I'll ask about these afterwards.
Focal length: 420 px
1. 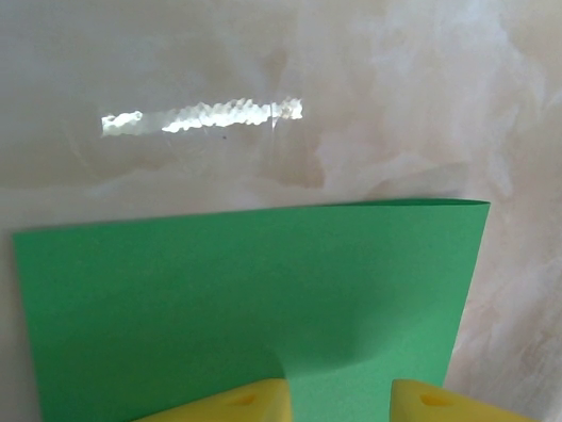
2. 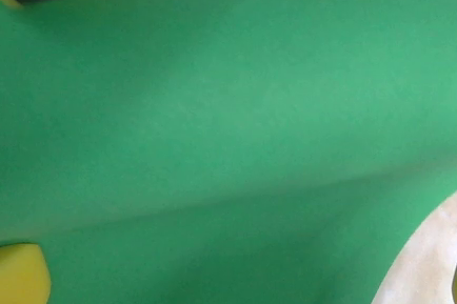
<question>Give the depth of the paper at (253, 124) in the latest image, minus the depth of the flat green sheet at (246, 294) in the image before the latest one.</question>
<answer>2.8 centimeters</answer>
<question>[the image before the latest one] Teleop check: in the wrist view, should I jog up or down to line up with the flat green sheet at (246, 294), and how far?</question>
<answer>up 2.9 centimeters</answer>
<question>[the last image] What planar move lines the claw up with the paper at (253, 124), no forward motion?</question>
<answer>right 0.1 centimeters and up 2.3 centimeters</answer>
